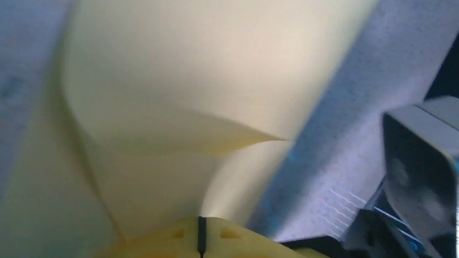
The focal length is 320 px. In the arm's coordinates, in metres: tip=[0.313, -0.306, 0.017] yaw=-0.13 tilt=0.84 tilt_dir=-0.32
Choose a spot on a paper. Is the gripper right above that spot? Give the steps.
Paper: pixel (222, 45)
Where the gripper would land: (188, 223)
Error right in the image: about 0.012 m
Error up in the image: about 0.054 m
Image right, in the arm's axes = (cos(yaw), sin(yaw)) = (cos(-0.13), sin(-0.13)) = (0.992, -0.130)
Image up, in the arm's axes = (-sin(yaw), cos(yaw)) = (0.130, 0.992)
Move = error right * image right + error up * image up = 0.012 * (0.992, -0.130) + 0.054 * (0.130, 0.992) = (0.019, 0.052) m
Goal = tip + move = (0.313, -0.306) + (0.019, 0.052) = (0.332, -0.254) m
Length of the move = sqrt(0.019^2 + 0.052^2) = 0.055 m
Lined up (within 0.02 m)? 0.055 >= 0.02, so no
